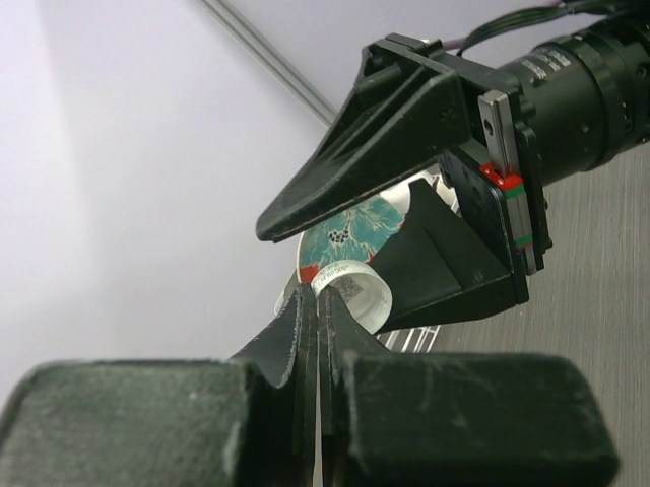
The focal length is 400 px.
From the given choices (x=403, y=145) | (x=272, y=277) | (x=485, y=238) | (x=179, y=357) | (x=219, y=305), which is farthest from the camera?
(x=272, y=277)

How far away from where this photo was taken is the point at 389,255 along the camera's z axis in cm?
18.8

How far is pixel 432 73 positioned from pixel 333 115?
2.728ft

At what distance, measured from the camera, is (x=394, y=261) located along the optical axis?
0.183 m

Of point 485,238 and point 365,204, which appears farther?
point 365,204

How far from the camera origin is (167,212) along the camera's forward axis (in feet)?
2.286

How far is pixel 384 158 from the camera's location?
12.6 centimetres

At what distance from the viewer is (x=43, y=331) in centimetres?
56.9

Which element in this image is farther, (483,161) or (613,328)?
(613,328)

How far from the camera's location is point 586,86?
149 mm

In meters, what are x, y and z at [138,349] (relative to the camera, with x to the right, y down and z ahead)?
(-0.304, 0.169, 0.643)

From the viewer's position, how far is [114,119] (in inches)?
25.95

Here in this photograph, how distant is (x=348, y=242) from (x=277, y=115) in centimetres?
38.6

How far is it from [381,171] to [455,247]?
0.221 feet

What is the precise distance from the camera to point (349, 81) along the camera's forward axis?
83.4 centimetres

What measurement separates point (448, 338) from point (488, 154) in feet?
1.532

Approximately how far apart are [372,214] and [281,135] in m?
0.334

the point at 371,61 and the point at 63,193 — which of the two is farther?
the point at 63,193

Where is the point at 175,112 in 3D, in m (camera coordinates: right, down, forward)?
(-0.276, -0.245, 0.725)

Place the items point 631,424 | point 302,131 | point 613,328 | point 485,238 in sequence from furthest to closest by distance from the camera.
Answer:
point 302,131, point 613,328, point 631,424, point 485,238

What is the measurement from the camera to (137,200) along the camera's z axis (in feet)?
2.192

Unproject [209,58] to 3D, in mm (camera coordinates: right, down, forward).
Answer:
(-229, -369, 779)

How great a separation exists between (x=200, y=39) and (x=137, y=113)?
21.1 centimetres
